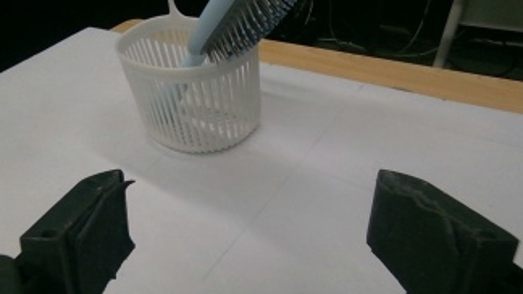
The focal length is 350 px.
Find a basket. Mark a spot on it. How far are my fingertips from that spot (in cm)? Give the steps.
Where the fingertips would meet: at (248, 202), depth ≈ 11.2 cm
Basket: at (199, 102), depth ≈ 29.0 cm
Forward = object depth - fingertip depth = 29.0 - 11.2 = 17.8 cm
Right of the fingertips ≈ -2.6 cm
Down from the fingertips ≈ -7.2 cm
Total distance = sqrt(forward^2 + right^2 + down^2) = sqrt(17.8^2 + (-2.6)^2 + (-7.2)^2) = 19.4 cm
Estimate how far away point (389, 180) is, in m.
0.09
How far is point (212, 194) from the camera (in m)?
0.30
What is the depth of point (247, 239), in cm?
26.1
